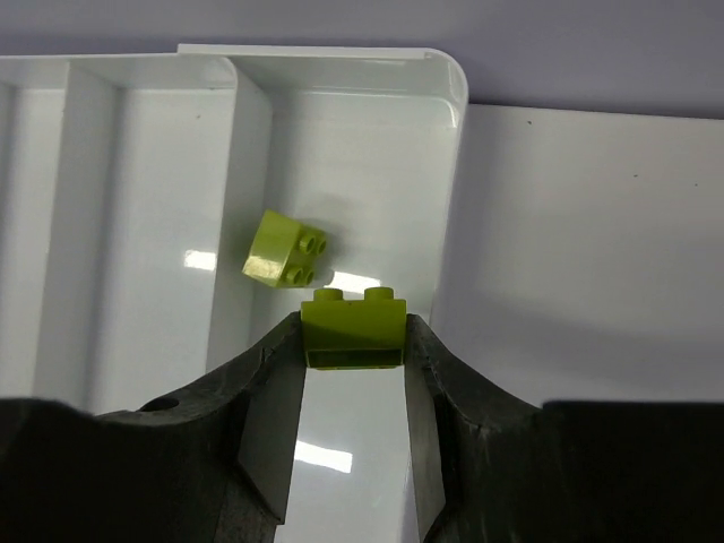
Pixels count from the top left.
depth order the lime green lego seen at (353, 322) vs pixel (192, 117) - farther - Pixel (192, 117)
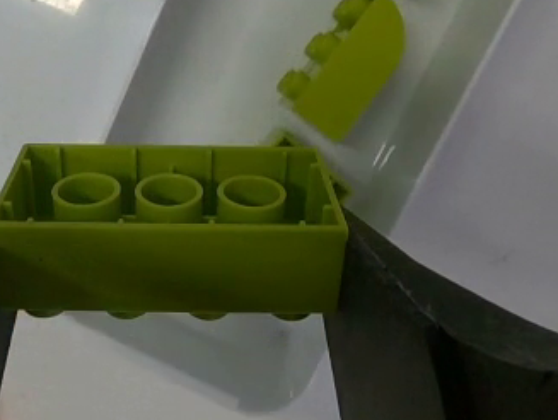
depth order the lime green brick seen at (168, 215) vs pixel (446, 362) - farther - The lime green brick seen at (168, 215)
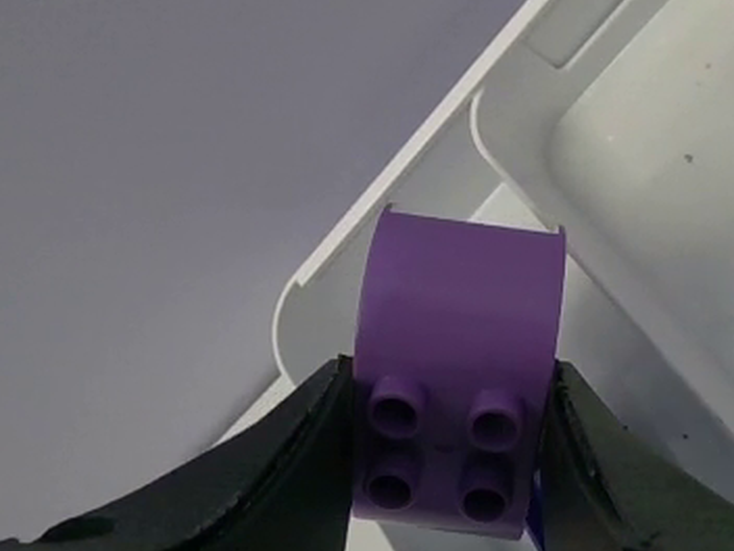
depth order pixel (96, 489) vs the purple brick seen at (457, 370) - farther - Pixel (96, 489)
